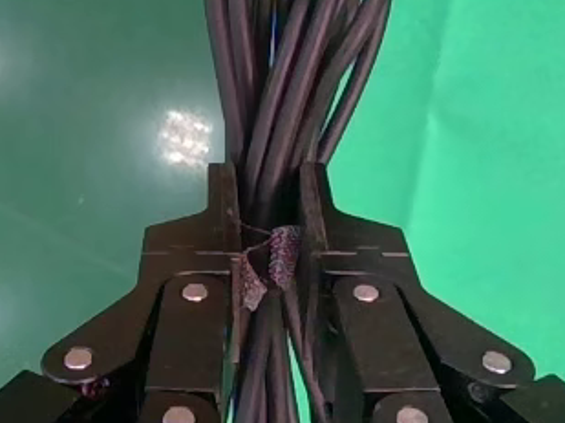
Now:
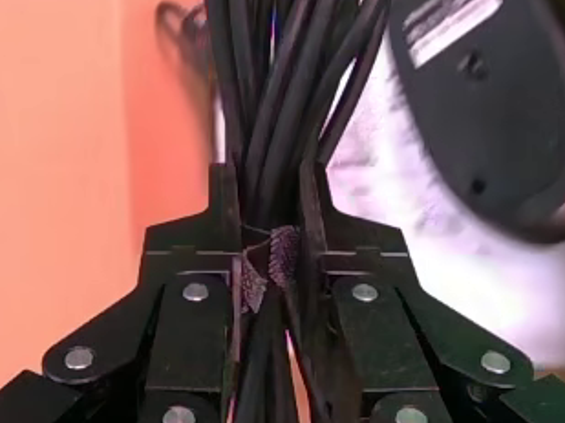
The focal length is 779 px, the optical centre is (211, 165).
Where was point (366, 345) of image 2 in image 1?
on the gripper
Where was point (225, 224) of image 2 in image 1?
on the gripper
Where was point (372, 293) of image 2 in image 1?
on the gripper
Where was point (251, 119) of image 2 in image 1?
on the gripper
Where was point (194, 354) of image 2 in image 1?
on the gripper
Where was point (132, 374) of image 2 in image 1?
on the gripper
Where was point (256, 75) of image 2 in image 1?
on the gripper
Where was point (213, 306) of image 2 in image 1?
on the gripper
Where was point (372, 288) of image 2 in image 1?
on the gripper
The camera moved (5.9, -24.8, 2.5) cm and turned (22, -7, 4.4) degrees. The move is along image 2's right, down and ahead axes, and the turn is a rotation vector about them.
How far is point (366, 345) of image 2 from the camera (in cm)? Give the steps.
Same point in image 1: it moves with the camera, so can't triangulate
Depth by eye ~ 10.5 cm
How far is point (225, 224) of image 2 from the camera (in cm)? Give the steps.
Same point in image 1: it moves with the camera, so can't triangulate
Depth by eye ~ 13.9 cm
